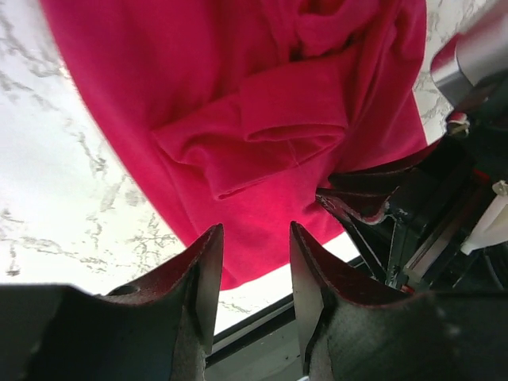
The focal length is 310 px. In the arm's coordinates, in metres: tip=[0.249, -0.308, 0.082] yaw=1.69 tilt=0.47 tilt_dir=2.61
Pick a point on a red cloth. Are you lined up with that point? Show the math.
Red cloth: at (230, 103)
Where the gripper would land: (235, 191)
Error right in the image ≈ 0.001 m
Error up in the image ≈ 0.050 m
Image right, in the arm's axes = (cos(yaw), sin(yaw)) = (cos(1.69), sin(1.69)) = (-0.119, 0.993)
Image up, in the arm's axes = (-sin(yaw), cos(yaw)) = (-0.993, -0.119)
Move = error right × image right + error up × image up = 0.001 × (-0.119, 0.993) + 0.050 × (-0.993, -0.119) = (-0.050, -0.005) m
Goal = tip + move = (0.249, -0.308) + (-0.050, -0.005) = (0.199, -0.313) m
Length of the move = √((-0.050)² + (-0.005)²) = 0.050 m
Lined up (within 0.02 m)? 0.050 ≥ 0.02, so no
